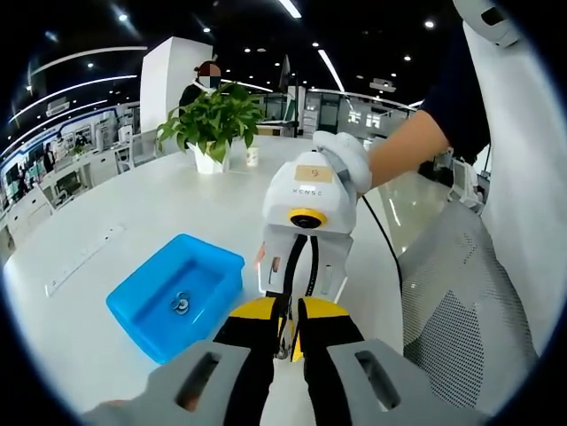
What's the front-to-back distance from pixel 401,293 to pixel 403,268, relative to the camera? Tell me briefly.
Relative to pixel 401,293, pixel 403,268 is further back by 43 mm.
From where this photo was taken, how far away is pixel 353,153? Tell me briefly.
Looking through the camera, pixel 353,153 is about 125 mm away.
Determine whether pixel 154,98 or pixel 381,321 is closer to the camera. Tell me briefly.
In the depth comparison of pixel 154,98 and pixel 381,321, the closer one is pixel 381,321.
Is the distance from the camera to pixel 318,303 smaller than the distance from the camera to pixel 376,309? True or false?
True
